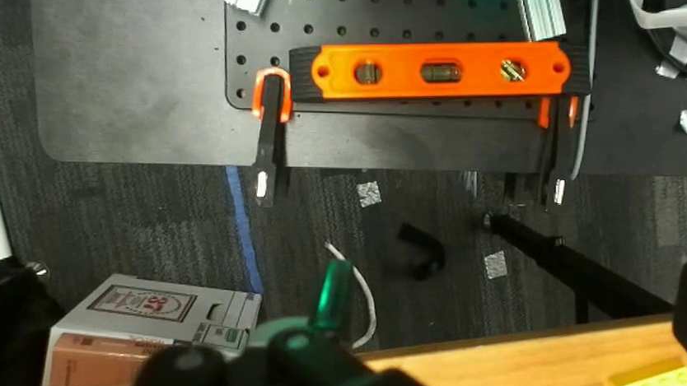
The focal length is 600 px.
- Checking: how far is the point at 84,136 from my camera right now? Round it.
- Roughly 20in
- For this image, determine the depth of the point at 136,326. Round it.
- Roughly 49in
- Let me know the depth of the point at 590,231. Round it.
- Roughly 54in
- Given the point at 343,379 and the point at 551,289, return the one farther from the camera.
- The point at 551,289
- What distance is the point at 109,151 from the camera at? Round it.
- Roughly 20in
- Any idea how far the point at 590,231 is from the point at 343,379? Round it.
- Roughly 56in
- What's the range from the camera to the point at 422,73? Round it.
- Roughly 19in
